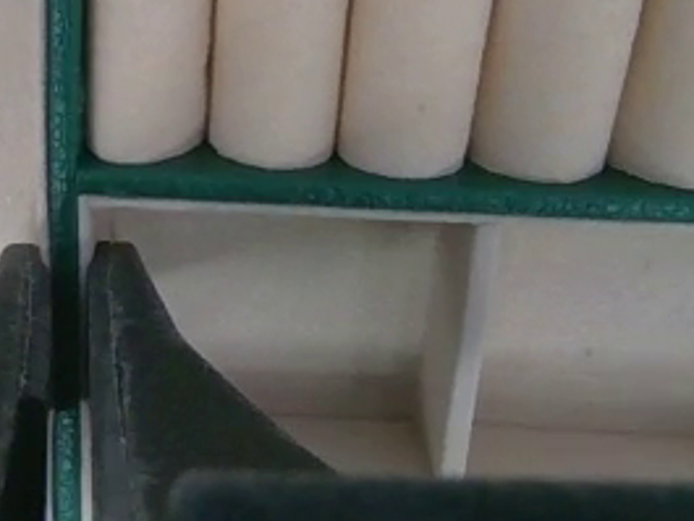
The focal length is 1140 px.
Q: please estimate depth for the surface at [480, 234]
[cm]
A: 14.6
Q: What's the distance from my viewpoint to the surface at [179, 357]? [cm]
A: 10.3
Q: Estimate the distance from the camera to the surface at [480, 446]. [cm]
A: 16.8
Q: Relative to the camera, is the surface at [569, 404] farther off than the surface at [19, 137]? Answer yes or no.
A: Yes
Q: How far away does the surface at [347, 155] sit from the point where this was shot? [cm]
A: 13.3
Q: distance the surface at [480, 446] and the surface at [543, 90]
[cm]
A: 5.8
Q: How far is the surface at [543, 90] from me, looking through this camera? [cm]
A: 13.1
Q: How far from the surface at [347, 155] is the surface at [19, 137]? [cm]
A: 4.5
